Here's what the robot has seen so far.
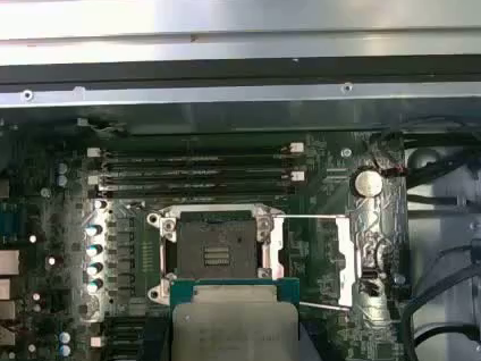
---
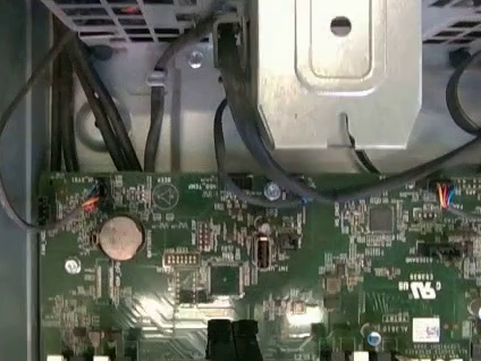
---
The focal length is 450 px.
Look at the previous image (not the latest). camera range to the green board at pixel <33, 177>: 331 mm
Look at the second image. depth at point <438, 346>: 224 mm
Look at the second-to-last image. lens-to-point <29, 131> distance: 295 mm
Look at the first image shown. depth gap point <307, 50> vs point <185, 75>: 182 mm
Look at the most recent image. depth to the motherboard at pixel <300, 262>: 217 mm
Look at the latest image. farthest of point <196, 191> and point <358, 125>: Point <196, 191>
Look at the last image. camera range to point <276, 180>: 165 mm
